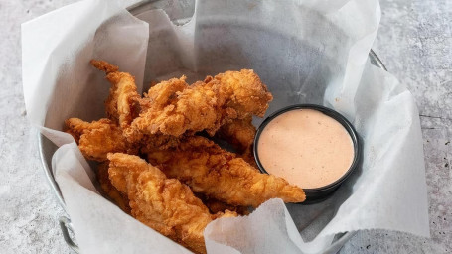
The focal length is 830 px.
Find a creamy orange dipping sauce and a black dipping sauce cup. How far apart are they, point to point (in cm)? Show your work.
Creamy orange dipping sauce: pixel (305, 148), depth ≈ 55.7 cm
Black dipping sauce cup: pixel (344, 122), depth ≈ 56.8 cm
Offset across the image ≈ 3.3 cm
Depth offset = 56.8 − 55.7 = 1.1 cm
Straight-line distance = √(offset across the image² + depth offset²) = √(3.3² + 1.1²) = 3.5 cm
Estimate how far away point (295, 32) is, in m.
0.595
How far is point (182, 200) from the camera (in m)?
0.493
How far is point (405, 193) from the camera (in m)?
0.472
